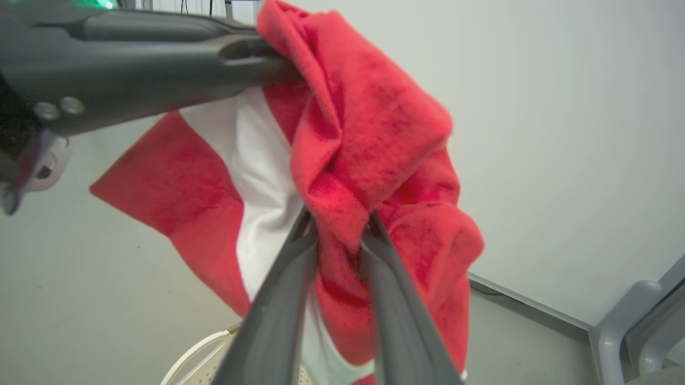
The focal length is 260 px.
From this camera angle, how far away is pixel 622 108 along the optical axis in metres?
0.396

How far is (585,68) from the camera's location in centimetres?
40.3

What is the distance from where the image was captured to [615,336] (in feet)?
1.714

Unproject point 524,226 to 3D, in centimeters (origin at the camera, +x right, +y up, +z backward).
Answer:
(39.8, -7.6, -55.4)

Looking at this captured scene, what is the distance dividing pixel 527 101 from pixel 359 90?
53.5 cm

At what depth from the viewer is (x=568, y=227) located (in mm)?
508

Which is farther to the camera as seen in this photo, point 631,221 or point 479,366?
point 479,366

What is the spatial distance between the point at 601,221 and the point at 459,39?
43.8 centimetres

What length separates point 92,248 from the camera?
74.5cm

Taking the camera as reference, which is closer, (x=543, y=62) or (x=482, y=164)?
(x=543, y=62)

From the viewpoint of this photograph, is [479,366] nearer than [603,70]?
No

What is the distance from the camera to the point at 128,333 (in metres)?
0.549

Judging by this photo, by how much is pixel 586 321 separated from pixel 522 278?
0.162 meters

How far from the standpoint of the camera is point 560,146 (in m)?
0.464

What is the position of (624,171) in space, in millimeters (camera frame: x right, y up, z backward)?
(492, 33, -425)

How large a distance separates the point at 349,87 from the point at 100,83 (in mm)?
62

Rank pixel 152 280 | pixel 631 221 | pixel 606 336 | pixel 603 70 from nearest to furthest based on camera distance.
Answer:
pixel 603 70
pixel 631 221
pixel 606 336
pixel 152 280

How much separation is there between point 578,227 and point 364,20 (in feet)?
2.014

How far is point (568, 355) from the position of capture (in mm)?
576

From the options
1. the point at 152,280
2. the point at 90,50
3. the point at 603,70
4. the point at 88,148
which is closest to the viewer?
the point at 90,50

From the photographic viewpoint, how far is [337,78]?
0.247 ft

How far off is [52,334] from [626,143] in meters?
1.183

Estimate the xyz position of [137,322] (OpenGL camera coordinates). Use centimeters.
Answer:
(-45.9, -29.9, -57.3)
